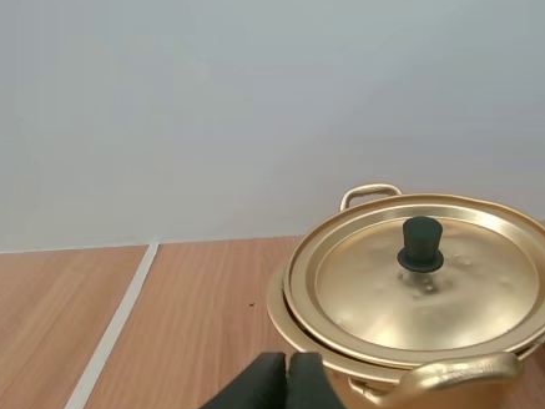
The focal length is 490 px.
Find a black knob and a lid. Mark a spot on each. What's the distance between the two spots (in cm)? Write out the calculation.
Black knob: at (420, 257), depth ≈ 27.8 cm
Lid: at (409, 279), depth ≈ 27.9 cm
Gap in the image plane ≈ 1.4 cm
Depth gap = 27.9 − 27.8 = 0.1 cm
Total distance = √(gap in the image plane² + depth gap²) = √(1.4² + 0.1²) = 1.4 cm
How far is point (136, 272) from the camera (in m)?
0.440
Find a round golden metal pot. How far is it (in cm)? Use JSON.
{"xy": [423, 351], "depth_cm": 21.9}
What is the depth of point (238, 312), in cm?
38.3
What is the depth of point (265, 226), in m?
0.485
